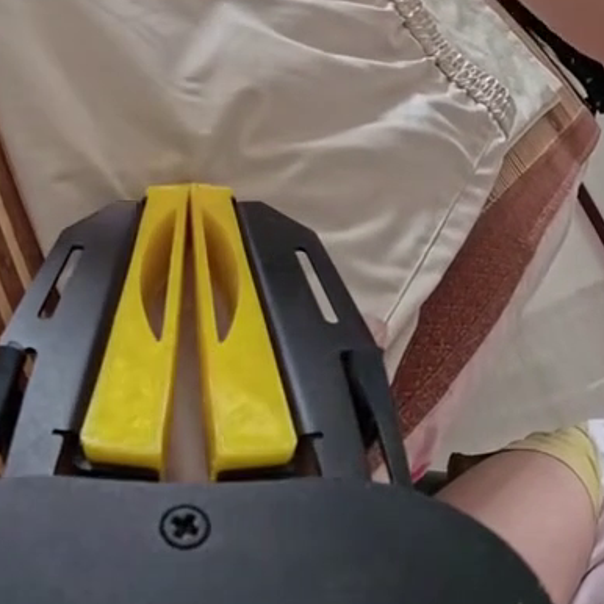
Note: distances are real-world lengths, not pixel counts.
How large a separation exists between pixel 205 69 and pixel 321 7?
0.20 meters

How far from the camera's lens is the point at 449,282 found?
1.435ft

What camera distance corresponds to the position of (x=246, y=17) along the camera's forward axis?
1.110 ft

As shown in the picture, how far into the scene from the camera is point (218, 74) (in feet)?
0.95

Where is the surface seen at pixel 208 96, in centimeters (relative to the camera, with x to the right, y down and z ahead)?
(-6.1, -14.3, 27.7)

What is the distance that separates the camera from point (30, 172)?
0.20 metres

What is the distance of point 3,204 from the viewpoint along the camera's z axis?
0.20 meters

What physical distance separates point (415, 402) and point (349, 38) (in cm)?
35.6

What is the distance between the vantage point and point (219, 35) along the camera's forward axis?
1.013 feet

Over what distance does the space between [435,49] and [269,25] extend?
0.914 ft

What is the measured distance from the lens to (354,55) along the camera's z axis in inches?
15.94

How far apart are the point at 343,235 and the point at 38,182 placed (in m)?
0.21

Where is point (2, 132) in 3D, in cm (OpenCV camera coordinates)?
(-17.4, -9.5, 20.1)

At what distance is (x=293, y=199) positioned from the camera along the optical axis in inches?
11.82

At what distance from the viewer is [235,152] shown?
11.05 inches

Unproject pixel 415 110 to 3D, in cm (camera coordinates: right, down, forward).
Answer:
(12.5, -18.8, 42.3)

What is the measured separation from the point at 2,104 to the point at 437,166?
382 mm

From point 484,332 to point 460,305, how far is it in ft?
0.18
